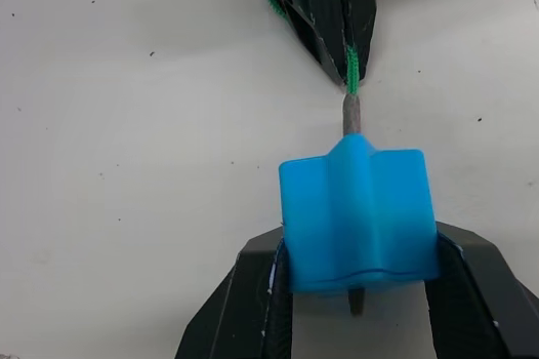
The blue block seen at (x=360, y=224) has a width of 0.031 m.
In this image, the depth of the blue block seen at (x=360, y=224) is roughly 0.078 m.
